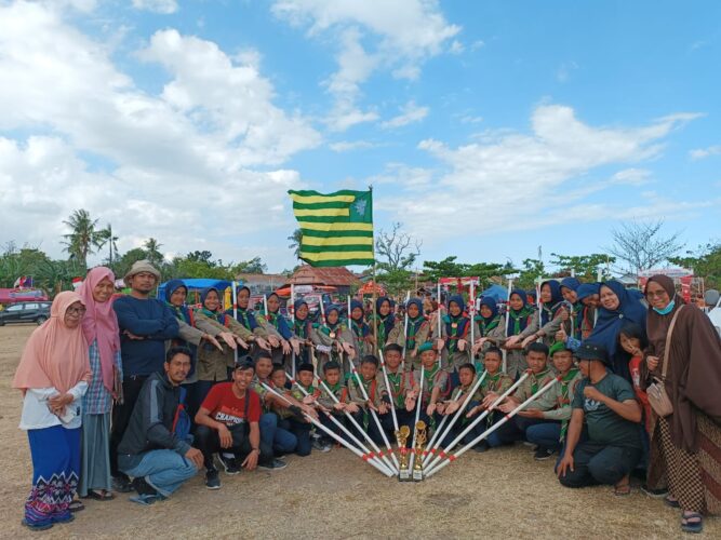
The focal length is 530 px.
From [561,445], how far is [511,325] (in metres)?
1.76

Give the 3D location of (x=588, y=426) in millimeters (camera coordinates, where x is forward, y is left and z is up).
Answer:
(4773, -2069, -1417)

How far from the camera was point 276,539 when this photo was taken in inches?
151

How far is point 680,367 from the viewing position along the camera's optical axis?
394 centimetres

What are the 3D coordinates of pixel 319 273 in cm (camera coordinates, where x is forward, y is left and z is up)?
(4284, 334, -31)

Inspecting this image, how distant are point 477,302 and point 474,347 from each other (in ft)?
3.11

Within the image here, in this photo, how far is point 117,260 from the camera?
5406cm

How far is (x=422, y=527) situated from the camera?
3.96 meters

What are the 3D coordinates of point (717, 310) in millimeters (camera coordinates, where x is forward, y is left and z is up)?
(7633, -5173, -588)

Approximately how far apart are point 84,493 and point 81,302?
1676 mm

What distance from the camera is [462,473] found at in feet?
17.0

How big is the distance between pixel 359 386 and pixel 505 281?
2464 centimetres

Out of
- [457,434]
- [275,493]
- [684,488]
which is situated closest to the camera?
[684,488]

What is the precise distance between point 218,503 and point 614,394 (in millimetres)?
3544

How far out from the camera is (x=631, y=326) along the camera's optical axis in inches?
181

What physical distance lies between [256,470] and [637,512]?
3.48 meters

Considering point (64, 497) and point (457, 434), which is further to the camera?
point (457, 434)

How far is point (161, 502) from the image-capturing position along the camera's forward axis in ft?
14.9

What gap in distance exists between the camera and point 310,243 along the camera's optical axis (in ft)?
24.9

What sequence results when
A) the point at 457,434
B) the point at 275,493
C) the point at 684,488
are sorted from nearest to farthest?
the point at 684,488 → the point at 275,493 → the point at 457,434

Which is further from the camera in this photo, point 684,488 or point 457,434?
point 457,434

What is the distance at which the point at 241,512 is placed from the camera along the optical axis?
4.31 m
